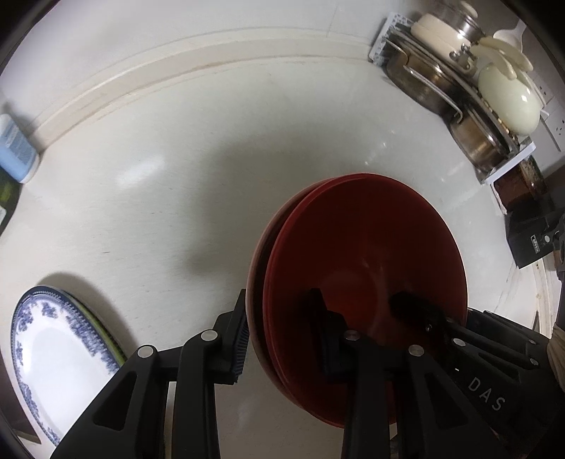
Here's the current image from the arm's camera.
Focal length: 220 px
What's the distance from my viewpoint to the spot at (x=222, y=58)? Around 254 mm.
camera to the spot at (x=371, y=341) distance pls Around 71 mm.
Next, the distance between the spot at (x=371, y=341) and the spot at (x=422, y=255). Around 81 mm.
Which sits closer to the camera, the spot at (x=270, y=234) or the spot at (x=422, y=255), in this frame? The spot at (x=270, y=234).
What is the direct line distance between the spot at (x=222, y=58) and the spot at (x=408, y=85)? Around 377 mm.
